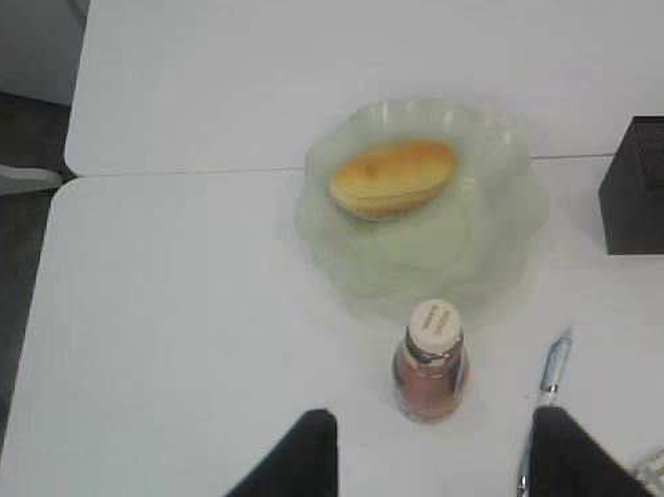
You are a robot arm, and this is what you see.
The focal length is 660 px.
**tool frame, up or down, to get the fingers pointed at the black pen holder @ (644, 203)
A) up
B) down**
B

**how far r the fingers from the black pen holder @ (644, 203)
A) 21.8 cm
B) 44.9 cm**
B

